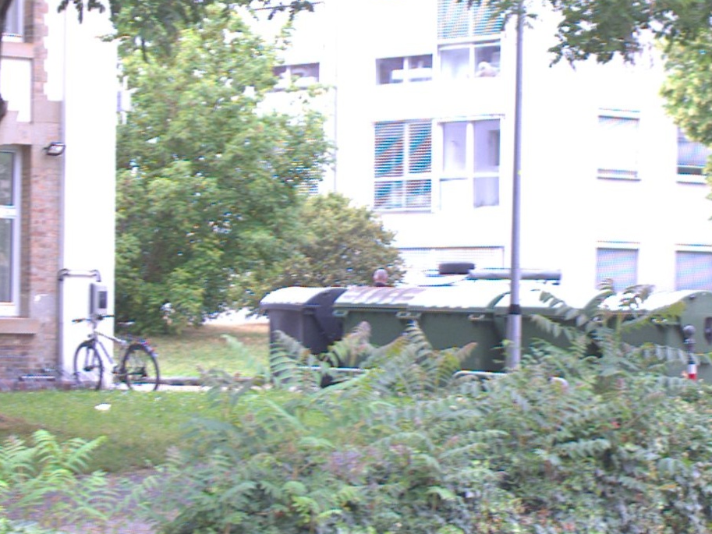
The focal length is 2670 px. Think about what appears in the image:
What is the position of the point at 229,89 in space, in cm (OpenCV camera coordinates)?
(-241, -338, 5110)

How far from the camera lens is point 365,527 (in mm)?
11110

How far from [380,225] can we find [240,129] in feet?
30.2

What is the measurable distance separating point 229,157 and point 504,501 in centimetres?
3965

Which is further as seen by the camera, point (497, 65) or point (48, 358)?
point (497, 65)

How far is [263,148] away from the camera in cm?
5108

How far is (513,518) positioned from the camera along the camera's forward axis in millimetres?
12007

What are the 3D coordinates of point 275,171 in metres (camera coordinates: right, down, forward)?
(-1.55, -1.84, 51.51)

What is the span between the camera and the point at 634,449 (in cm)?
1364

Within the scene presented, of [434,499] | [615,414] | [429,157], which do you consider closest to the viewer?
[434,499]

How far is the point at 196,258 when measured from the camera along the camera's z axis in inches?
2105

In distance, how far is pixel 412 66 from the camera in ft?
215

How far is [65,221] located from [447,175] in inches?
1168

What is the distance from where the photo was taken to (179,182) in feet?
165

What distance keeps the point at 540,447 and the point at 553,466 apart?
44cm

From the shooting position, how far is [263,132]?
169ft

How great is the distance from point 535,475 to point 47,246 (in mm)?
23191

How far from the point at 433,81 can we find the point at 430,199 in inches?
112

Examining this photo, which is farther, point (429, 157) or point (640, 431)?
point (429, 157)

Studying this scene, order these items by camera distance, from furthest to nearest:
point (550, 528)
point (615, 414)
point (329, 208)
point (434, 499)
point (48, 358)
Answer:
point (329, 208), point (48, 358), point (615, 414), point (550, 528), point (434, 499)

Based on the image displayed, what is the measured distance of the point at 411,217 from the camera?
65.4 meters

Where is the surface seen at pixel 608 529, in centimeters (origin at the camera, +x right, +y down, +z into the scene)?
(123, 127, 1308)

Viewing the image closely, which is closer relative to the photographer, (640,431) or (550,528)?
(550,528)
